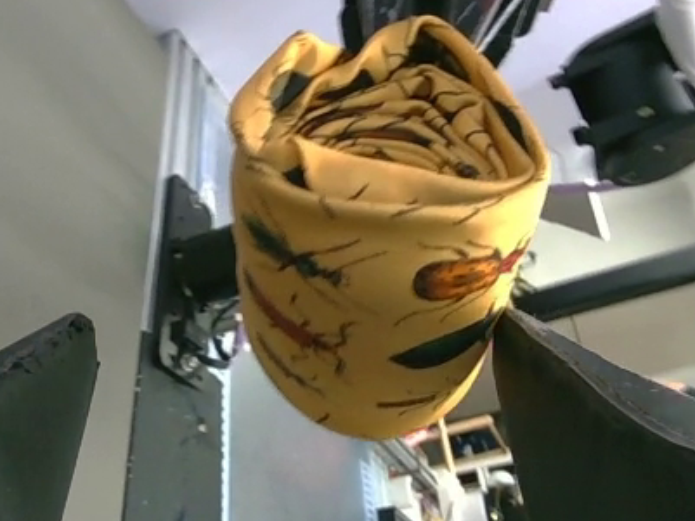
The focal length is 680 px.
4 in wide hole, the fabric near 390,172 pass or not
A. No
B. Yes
B. Yes
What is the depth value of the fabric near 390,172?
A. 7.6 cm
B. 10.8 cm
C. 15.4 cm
B. 10.8 cm
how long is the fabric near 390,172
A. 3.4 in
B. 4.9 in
A. 3.4 in
